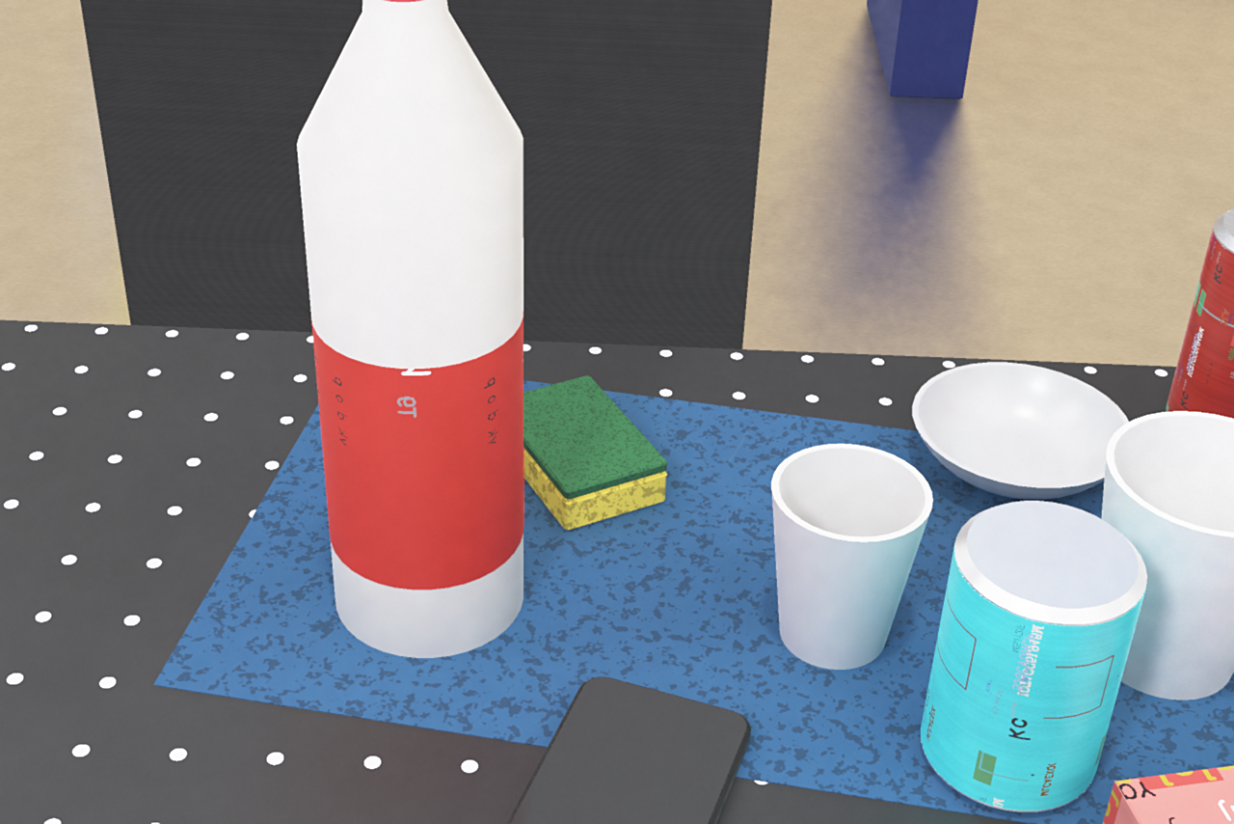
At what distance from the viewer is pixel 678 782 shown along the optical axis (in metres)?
0.694

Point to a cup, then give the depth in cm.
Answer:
[1176,551], 69.9 cm

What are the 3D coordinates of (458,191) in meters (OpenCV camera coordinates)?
(-0.059, -0.082, 0.635)

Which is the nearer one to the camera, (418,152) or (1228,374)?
(418,152)

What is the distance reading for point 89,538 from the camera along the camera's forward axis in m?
0.824

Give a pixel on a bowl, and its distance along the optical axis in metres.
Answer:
(1017, 428), 0.917 metres

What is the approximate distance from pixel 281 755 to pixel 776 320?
184.8 centimetres

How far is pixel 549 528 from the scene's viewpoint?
841 millimetres

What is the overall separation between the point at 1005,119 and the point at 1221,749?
250.8 cm

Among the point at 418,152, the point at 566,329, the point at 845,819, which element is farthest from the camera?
the point at 566,329

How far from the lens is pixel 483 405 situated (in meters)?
0.697

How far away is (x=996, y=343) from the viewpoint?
8.086 ft

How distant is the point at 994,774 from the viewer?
68.4 centimetres

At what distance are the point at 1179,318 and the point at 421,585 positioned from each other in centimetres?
203.6

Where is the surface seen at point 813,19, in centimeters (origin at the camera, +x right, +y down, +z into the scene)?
(40.1, -80.1, 347.1)

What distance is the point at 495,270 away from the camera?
66.7 centimetres

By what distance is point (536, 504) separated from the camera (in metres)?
0.856

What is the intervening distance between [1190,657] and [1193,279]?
203.4 centimetres
